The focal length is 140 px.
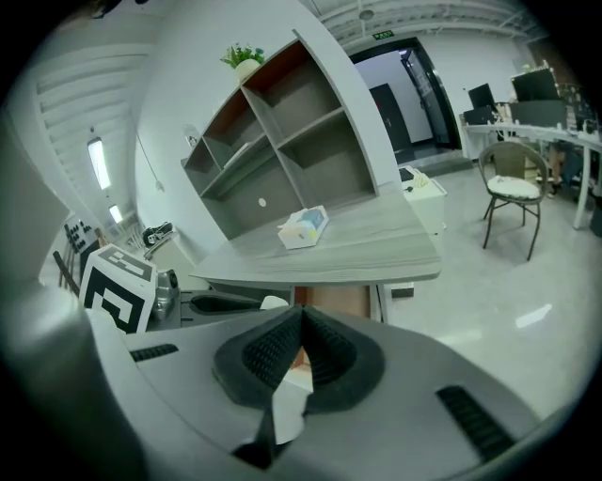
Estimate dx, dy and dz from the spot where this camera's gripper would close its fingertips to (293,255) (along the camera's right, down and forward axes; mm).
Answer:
(-16, -16, 212)

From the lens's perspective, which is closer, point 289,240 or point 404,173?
point 289,240

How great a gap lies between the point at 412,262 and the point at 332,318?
0.143 metres

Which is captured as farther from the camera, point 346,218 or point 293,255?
point 346,218

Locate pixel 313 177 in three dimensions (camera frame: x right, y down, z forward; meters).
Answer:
(0.039, -0.250, 0.542)

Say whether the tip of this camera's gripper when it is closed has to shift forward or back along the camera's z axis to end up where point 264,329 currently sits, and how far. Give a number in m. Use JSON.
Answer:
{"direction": "back", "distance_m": 0.037}

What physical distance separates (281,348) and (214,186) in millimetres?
830

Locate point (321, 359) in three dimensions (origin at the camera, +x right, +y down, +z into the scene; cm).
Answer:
(1.2, 8.1, 7.8)

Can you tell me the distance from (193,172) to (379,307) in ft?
3.457

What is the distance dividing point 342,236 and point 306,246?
0.084 m

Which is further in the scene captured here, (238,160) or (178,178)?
(178,178)

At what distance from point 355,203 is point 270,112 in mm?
464

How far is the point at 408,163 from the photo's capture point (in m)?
2.087

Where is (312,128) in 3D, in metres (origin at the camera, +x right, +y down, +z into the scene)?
(0.026, -0.325, 0.352)

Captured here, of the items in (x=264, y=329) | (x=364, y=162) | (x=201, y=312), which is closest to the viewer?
(x=264, y=329)

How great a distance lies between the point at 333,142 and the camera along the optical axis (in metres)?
0.440

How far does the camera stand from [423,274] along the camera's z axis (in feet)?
0.439

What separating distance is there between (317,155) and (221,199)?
656mm

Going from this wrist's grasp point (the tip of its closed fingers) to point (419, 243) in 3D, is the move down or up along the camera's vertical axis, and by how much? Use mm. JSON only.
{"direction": "up", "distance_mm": 46}

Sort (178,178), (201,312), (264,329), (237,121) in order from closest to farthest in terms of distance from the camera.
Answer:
(264,329) < (201,312) < (237,121) < (178,178)

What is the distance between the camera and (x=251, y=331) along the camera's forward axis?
0.066 m

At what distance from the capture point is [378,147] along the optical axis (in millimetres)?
394

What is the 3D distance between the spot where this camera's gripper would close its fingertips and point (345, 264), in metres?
0.132

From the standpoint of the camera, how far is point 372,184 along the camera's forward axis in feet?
1.535

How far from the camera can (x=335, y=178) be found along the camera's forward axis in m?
0.514

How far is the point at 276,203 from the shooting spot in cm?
68.7

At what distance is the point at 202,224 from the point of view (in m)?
1.100
